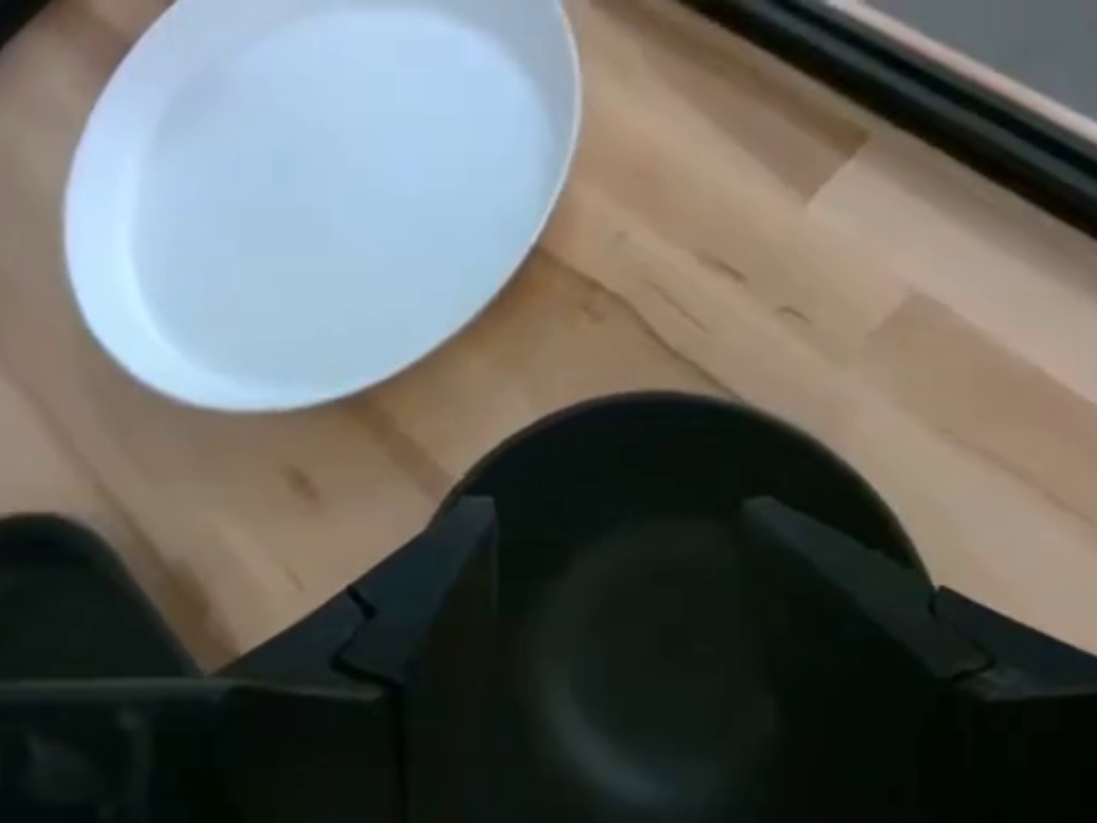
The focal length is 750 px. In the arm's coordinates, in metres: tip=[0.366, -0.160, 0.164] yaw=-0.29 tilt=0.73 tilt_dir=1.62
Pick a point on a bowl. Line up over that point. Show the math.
Bowl: pixel (673, 618)
Going straight down, the gripper lands at: (724, 605)
Error right in the image ≈ -0.018 m
Error up in the image ≈ -0.004 m
Image right, in the arm's axes = (cos(yaw), sin(yaw)) = (cos(-0.29), sin(-0.29)) = (0.958, -0.286)
Image up, in the arm's axes = (-sin(yaw), cos(yaw)) = (0.286, 0.958)
Move = error right * image right + error up * image up = -0.018 * (0.958, -0.286) + (-0.004) * (0.286, 0.958) = (-0.018, 0.001) m
Goal = tip + move = (0.366, -0.160) + (-0.018, 0.001) = (0.348, -0.159) m
Distance to move = sqrt((-0.018)^2 + 0.001^2) = 0.018 m
Lined up to begin with (within 0.02 m)? 0.018 < 0.02, so yes
